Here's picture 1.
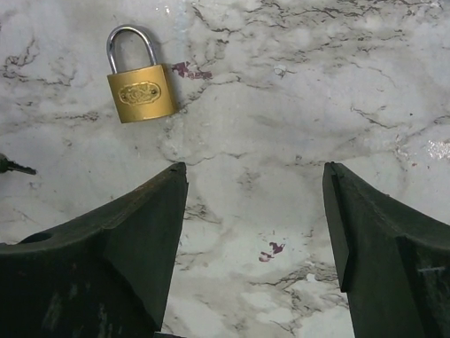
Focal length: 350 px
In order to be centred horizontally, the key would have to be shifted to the right.
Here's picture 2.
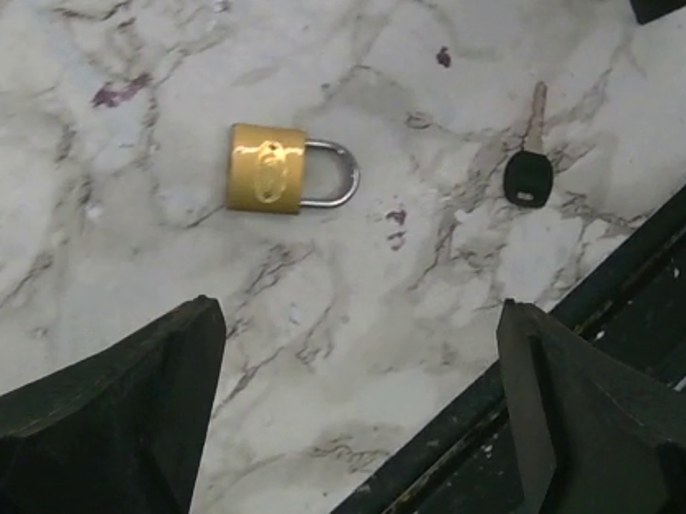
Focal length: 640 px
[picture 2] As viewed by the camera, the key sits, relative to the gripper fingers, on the right.
